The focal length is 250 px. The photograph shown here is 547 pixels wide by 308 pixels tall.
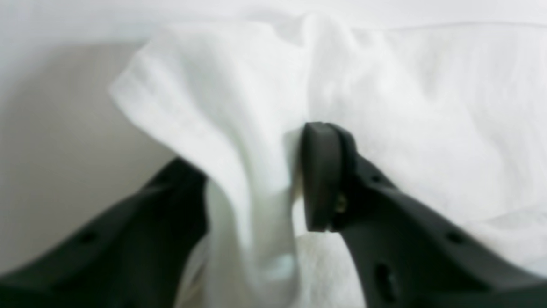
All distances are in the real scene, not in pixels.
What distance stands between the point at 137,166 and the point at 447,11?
0.179 meters

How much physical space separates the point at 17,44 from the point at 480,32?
9.00 inches

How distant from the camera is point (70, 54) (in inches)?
3.87

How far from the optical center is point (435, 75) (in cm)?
14.5

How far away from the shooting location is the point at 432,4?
5.40 inches

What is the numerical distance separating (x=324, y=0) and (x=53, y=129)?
0.130 m

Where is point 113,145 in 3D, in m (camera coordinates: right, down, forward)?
(-0.066, -0.003, 0.105)

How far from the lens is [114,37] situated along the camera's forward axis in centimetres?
10.2

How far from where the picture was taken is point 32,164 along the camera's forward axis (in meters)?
0.097

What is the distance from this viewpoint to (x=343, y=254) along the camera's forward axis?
0.426 ft

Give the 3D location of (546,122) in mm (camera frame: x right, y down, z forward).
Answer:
(179, -21, 162)

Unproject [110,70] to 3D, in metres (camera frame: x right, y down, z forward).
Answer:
(-0.066, -0.034, 0.102)

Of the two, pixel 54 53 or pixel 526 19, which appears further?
pixel 526 19

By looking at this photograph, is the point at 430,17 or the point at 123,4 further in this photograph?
the point at 430,17

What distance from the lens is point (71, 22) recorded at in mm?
98

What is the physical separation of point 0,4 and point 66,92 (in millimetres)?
38

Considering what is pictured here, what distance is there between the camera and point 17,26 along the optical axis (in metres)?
0.093

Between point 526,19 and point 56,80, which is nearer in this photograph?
point 56,80

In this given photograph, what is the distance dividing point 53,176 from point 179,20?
0.081m

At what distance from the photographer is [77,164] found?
0.333 ft
